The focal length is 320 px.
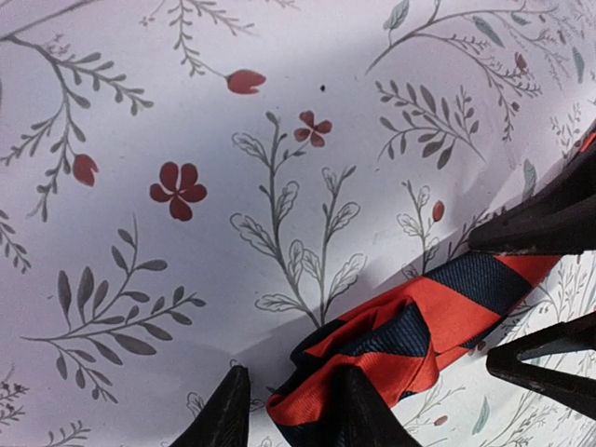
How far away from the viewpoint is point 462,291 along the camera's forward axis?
0.101 m

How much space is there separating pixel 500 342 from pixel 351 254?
97mm

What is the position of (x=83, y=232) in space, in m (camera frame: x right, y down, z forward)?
(-0.064, 0.004, 0.082)

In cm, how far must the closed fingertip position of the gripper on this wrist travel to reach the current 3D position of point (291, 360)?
0.7

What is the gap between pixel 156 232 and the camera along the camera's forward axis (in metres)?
0.088

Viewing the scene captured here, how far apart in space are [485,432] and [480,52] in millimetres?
198

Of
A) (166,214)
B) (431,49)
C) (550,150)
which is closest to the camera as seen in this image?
(166,214)

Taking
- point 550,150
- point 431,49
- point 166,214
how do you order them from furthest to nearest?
point 550,150, point 431,49, point 166,214

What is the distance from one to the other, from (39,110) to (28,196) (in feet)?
0.092

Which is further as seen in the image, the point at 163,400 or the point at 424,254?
the point at 424,254

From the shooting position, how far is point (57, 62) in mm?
76

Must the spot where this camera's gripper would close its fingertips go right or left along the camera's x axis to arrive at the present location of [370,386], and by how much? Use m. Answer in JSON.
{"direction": "right", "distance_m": 0.020}

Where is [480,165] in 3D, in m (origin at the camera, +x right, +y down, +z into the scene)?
(0.077, -0.022, 0.116)

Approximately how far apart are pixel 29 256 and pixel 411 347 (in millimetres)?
125

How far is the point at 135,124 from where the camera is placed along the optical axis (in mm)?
85

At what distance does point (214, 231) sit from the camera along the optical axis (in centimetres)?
9.2

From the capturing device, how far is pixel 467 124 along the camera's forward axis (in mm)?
114

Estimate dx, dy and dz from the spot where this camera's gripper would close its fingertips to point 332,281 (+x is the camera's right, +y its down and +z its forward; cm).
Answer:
(1.2, -3.1, 0.8)

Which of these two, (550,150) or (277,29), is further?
(550,150)

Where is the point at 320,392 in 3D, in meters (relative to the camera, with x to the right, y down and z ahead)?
(0.007, 0.050, 0.083)

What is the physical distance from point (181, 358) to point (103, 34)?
0.358ft

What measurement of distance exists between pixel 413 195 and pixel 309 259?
0.144 feet

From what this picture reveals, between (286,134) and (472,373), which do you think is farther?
(472,373)

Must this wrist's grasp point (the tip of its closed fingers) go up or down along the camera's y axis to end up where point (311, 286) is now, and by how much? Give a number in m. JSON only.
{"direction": "up", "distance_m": 0.030}

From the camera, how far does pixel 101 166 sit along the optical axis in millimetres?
83

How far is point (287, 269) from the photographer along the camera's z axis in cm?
9.8

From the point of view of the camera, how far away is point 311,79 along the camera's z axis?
0.097m
